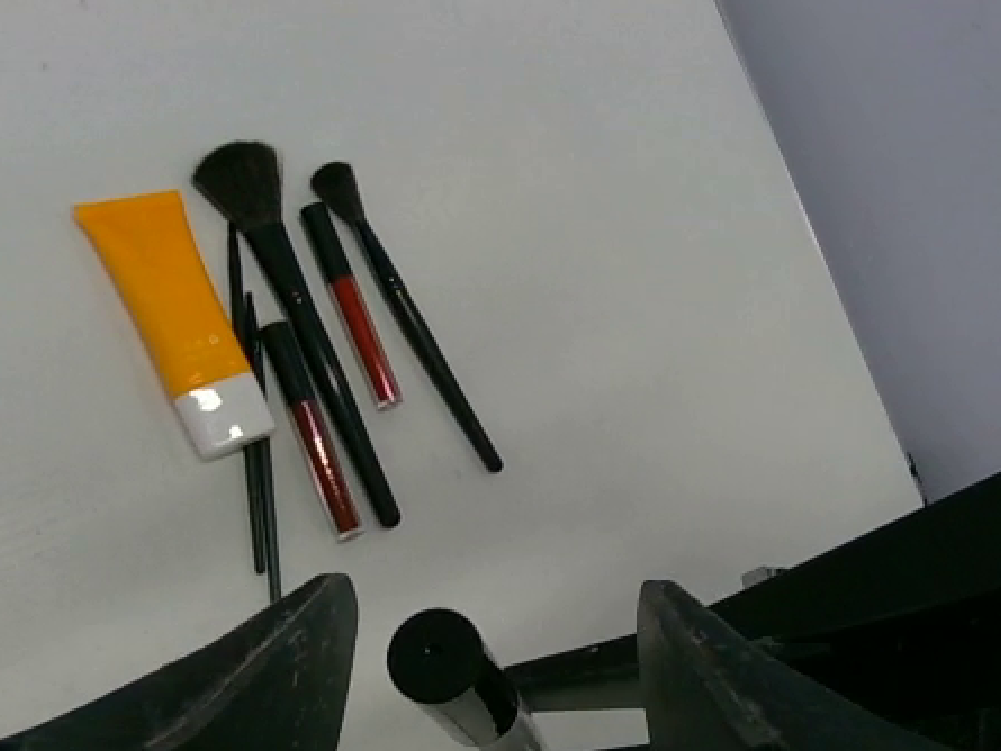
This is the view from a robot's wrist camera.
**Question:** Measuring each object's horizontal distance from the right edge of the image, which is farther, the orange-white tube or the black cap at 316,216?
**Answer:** The orange-white tube

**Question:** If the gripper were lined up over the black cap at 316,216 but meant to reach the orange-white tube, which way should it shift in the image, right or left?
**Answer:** Left

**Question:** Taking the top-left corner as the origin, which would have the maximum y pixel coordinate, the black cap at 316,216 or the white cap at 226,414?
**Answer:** The white cap

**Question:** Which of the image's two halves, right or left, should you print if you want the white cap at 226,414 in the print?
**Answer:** Left

